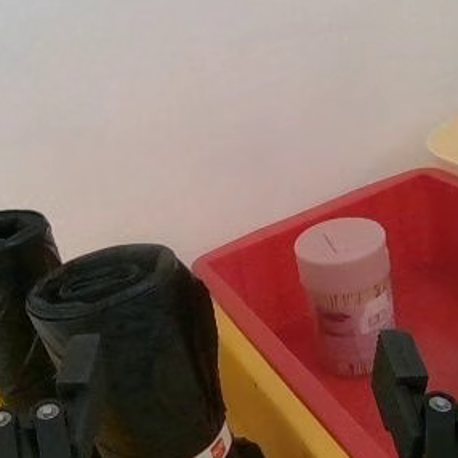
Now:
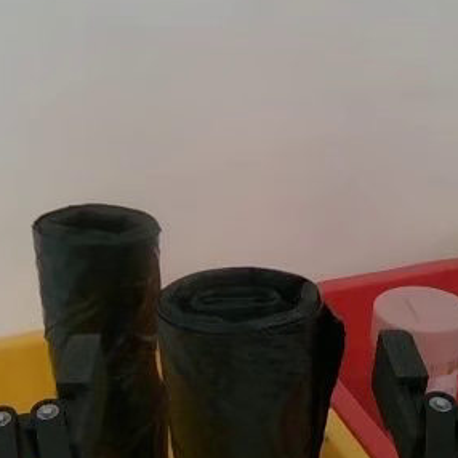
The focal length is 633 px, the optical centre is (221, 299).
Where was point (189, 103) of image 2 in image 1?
[83, 87]
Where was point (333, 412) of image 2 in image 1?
[262, 358]
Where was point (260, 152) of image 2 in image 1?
[166, 120]
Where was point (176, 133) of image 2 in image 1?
[78, 119]
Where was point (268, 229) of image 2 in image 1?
[193, 193]
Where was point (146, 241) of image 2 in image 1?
[33, 239]
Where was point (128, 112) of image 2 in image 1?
[26, 109]
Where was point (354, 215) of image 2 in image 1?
[276, 160]
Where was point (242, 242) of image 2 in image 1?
[171, 210]
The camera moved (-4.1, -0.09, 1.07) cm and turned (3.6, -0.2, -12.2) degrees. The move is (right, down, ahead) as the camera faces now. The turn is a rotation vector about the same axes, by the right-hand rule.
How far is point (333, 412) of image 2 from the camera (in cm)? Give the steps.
Match in image 1: (262, 358)
Lens distortion: small
Without the rotation = (262, 358) rotated by (-3.6, 0.2, 12.2) degrees = (247, 406)
Parallax in x = 247 - 333 = -86 px
Pixels from centre = 247 - 221 = 26 px
Depth = (focal length * move right - pixels from centre * move ahead) / parallax = (633 * (-4.1) - 26 * 1.07) / (-86) = (-2595.3 - 27.82) / (-86) = -2623.12 / (-86) = 30.5 cm
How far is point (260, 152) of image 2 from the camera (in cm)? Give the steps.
Match in image 1: (166, 120)
Lens distortion: small
Without the rotation = (166, 120) rotated by (-3.6, 0.2, 12.2) degrees = (203, 155)
Parallax in x = 203 - 260 = -57 px
Pixels from centre = 203 - 221 = -18 px
Depth = (focal length * move right - pixels from centre * move ahead) / parallax = (633 * (-4.1) - (-18) * 1.07) / (-57) = (-2595.3 - (-19.26)) / (-57) = -2576.04 / (-57) = 45.2 cm
